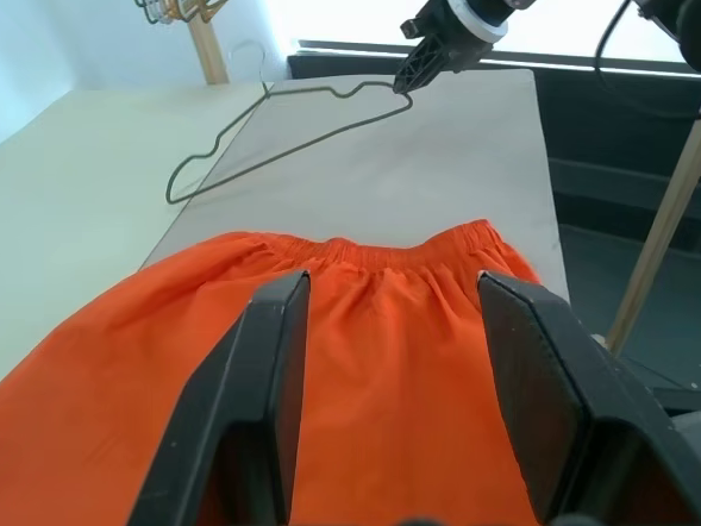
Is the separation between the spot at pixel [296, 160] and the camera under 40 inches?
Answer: Yes.
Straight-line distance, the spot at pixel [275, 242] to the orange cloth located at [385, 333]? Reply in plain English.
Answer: Looks like 5.4 inches.
